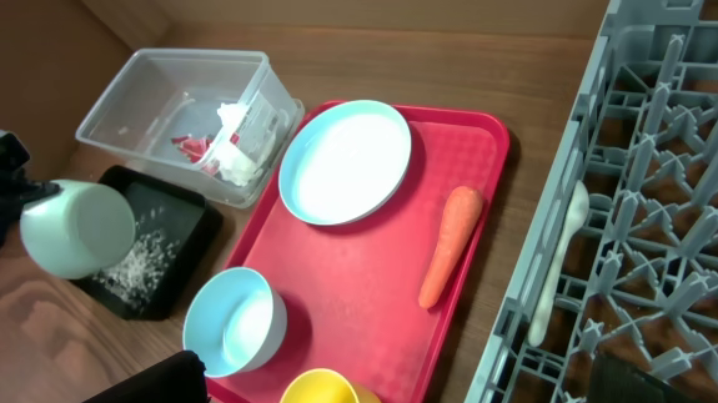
The z-distance from the camera to the white utensil at column 578, row 203 is 36.0 centimetres.
Looking down the gripper's axis, the fingertips are behind the carrot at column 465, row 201 by 30.8 centimetres.
The lateral offset of the white utensil at column 578, row 203 from the gripper fingertips is 16.2 centimetres right.
Relative to the end effector, the carrot falls on the right.
